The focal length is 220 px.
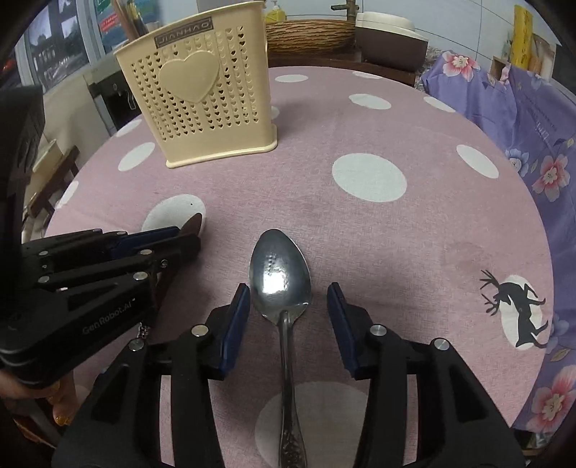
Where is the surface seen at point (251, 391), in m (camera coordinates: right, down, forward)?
(-0.021, 0.088, 0.099)

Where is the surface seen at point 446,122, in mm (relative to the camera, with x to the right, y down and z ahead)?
(262, -182, 262)

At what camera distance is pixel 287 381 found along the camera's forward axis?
0.314ft

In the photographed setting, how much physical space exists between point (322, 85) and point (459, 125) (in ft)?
0.867

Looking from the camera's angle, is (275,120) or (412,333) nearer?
(412,333)

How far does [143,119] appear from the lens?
1.203ft

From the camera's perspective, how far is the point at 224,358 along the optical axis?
0.216 ft

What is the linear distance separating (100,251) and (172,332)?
0.238 ft

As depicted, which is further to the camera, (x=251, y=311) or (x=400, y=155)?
(x=400, y=155)

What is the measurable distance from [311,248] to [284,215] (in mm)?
36

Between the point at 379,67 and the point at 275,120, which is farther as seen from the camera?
the point at 379,67

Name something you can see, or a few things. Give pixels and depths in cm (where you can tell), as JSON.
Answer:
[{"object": "steel spoon", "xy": [281, 273], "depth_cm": 12.1}, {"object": "wicker basket", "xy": [309, 36]}, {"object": "brown pot", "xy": [387, 36]}, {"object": "round table", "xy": [396, 223], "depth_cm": 15.7}]

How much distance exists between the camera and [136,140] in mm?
301

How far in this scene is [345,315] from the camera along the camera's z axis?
0.087 m

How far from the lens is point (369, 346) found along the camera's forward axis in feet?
0.232

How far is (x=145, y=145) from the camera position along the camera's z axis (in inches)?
11.09

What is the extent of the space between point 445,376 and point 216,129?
0.802 ft

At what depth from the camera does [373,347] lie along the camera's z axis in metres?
0.070
